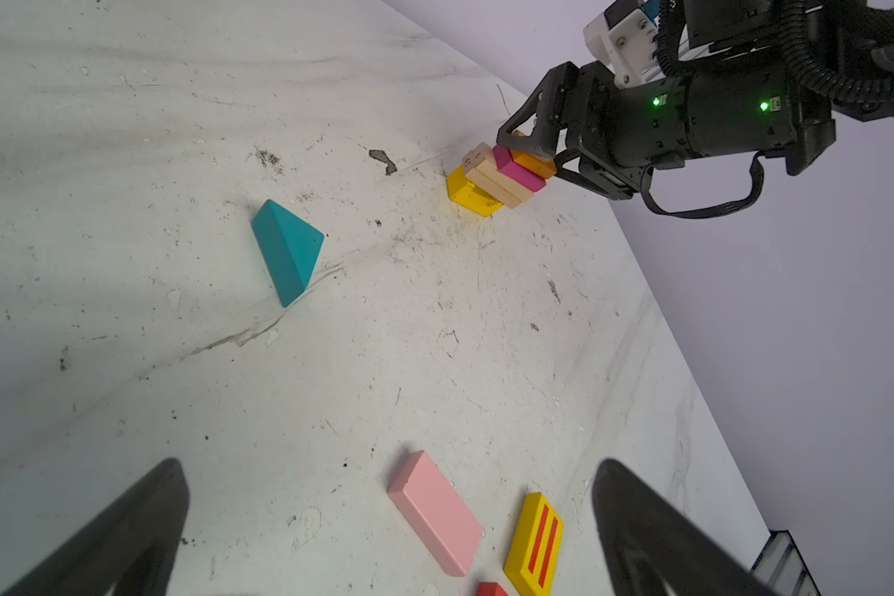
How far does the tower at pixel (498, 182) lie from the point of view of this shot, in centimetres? approximately 40.8 centimetres
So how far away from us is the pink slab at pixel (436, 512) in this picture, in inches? approximately 9.4 inches
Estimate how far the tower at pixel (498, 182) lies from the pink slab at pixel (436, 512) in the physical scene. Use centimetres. approximately 28.1 centimetres
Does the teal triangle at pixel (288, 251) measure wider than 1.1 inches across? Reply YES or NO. YES
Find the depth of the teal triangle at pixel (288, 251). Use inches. approximately 9.4 inches
